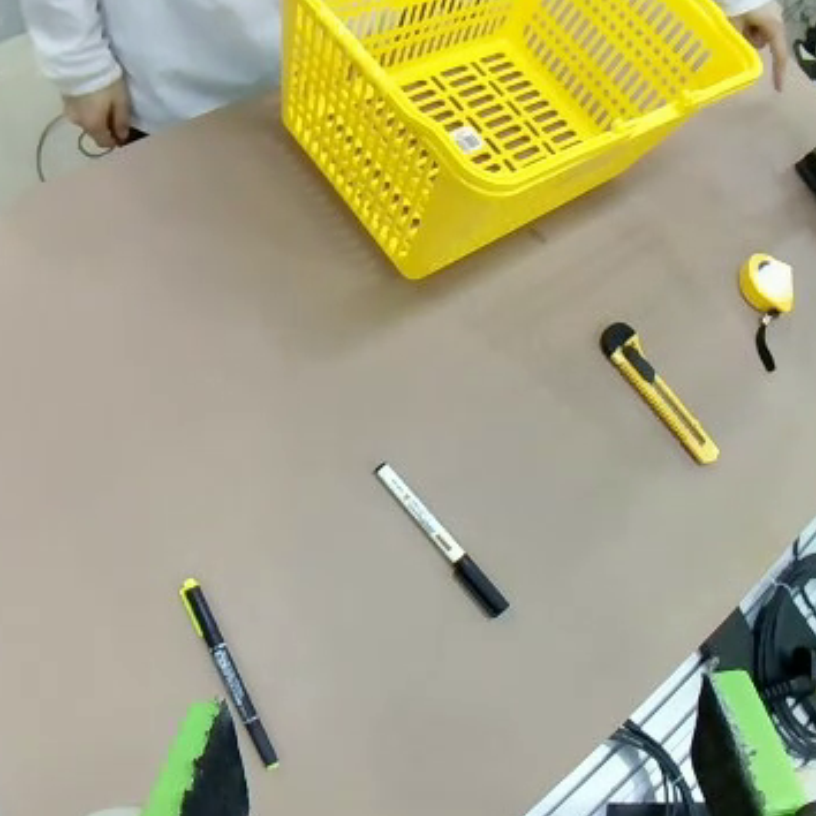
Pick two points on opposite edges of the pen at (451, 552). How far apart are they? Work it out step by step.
True size ≈ 13.7 cm
Opposite edges: (379, 466), (502, 613)
Apparent size = √((502 - 379)² + (613 - 466)²) = 192 px
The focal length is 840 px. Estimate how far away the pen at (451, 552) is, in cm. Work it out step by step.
Depth = focal length × true size / apparent size = 840 × 13.7 / 192 = 59.9 cm
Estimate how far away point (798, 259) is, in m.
0.818
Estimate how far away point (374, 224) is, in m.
0.626
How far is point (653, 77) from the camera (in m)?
0.686
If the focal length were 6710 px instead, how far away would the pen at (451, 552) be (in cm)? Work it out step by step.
Depth = focal length × true size / apparent size = 6710 × 13.7 / 192 = 478.8 cm
